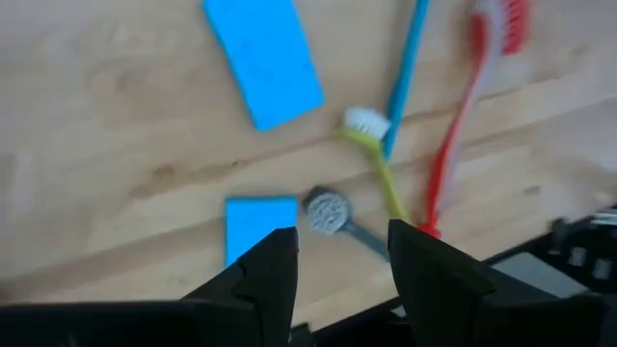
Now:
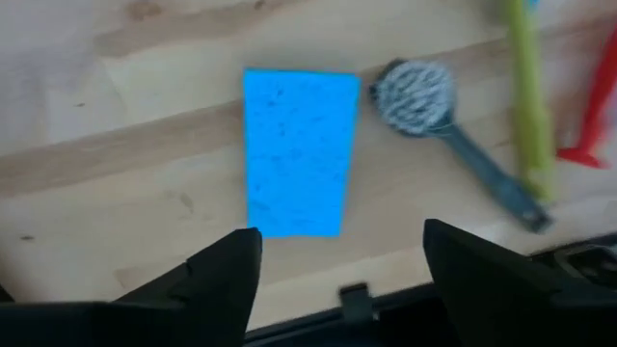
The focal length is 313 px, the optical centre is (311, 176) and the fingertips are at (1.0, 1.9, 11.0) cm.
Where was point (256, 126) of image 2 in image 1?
[234, 231]
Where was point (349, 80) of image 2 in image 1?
[290, 201]
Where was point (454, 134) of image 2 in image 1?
[353, 227]
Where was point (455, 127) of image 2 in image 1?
[353, 223]
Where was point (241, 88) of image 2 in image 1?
[223, 208]
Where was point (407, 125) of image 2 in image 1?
[324, 230]
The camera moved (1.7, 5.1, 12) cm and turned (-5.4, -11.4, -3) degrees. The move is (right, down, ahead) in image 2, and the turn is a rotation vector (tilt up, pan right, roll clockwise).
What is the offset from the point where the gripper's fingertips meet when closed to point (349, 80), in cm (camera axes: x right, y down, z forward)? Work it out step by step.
In image 1: (290, 201)
Lens distortion: small
Corrected for the turn = (290, 201) rotated by (5.4, 11.4, 3) degrees = (352, 172)
Shift in y = 172 − 80 = 92 px
Pixels from centre = 172 − 176 = -4 px
Depth = (focal length × move down − pixels from centre × move ahead) ÷ shift = (313 × 5.1 − (-4) × 12) ÷ 92 = (1596.3 − (-48)) ÷ 92 = 1644.3 ÷ 92 = 17.9 cm
Right of the camera = (x − centre x) × depth ÷ focal length = (349 − 311) × 17.9 ÷ 313 = 2.2 cm
Down from the camera = (y − centre y) × depth ÷ focal length = (80 − 176) × 17.9 ÷ 313 = -5.5 cm
From the fingertips = (right, down, depth) − fingertips = (2.2, -5.5, 17.9) − (1.0, 1.9, 11.0) = (1.2, -7.4, 6.9) cm
Between the fingers? no
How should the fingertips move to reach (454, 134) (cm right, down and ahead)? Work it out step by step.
In image 1: (353, 227)
Lens distortion: small
Corrected for the turn = (353, 227) rotated by (5.4, 11.4, 3) degrees = (416, 203)
Shift in y = 203 − 134 = 69 px
Pixels from centre = 203 − 176 = 27 px
Depth = (focal length × move down − pixels from centre × move ahead) ÷ shift = (313 × 5.1 − 27 × 12) ÷ 69 = (1596.3 − 324) ÷ 69 = 1272.3 ÷ 69 = 18.4 cm
Right of the camera = (x − centre x) × depth ÷ focal length = (454 − 311) × 18.4 ÷ 313 = 8.4 cm
Down from the camera = (y − centre y) × depth ÷ focal length = (134 − 176) × 18.4 ÷ 313 = -2.5 cm
From the fingertips = (right, down, depth) − fingertips = (8.4, -2.5, 18.4) − (1.0, 1.9, 11.0) = (7.4, -4.4, 7.4) cm
Between the fingers? no
